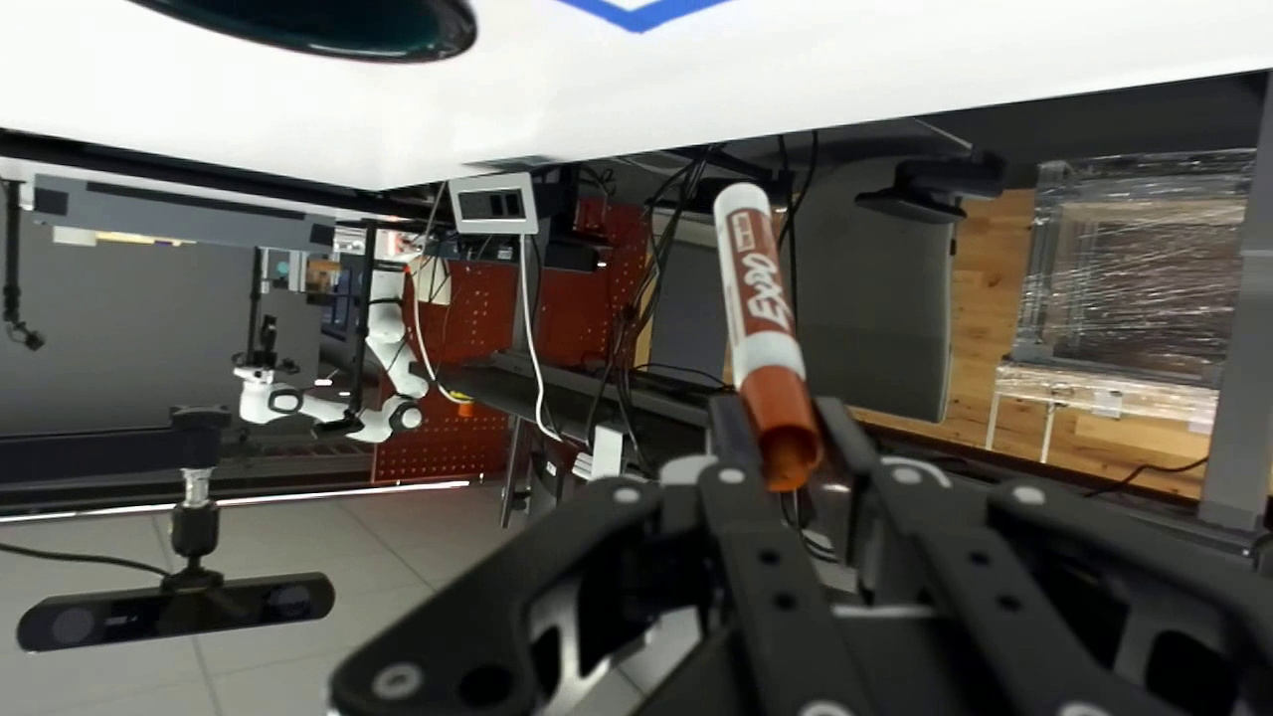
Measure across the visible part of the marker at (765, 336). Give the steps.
Actual span ≈ 1.6 cm
Endpoints: (730, 344), (792, 330)
Span in pixels = √((792 - 730)² + (344 - 330)²) = 64 px
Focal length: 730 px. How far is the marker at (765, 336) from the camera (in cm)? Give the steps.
Depth = focal length × actual span / span in pixels = 730 × 1.6 / 64 = 18.2 cm
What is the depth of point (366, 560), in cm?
477.3
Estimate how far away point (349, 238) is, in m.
2.21
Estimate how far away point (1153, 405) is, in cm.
297.3
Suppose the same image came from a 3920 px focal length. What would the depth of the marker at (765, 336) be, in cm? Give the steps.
Depth = focal length × actual span / span in pixels = 3920 × 1.6 / 64 = 98.0 cm
